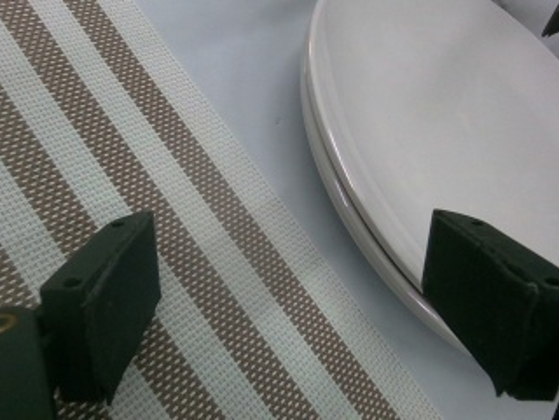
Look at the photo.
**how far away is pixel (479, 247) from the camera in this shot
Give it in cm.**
About 7.9 cm.

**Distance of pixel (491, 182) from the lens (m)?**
Around 0.195 m.

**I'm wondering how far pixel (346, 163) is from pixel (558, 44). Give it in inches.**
The distance is about 12.4 in.

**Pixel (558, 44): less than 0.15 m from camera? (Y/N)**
N.

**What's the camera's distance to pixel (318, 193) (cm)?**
15.2 cm from the camera.

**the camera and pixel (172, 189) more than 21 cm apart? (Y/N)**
N.

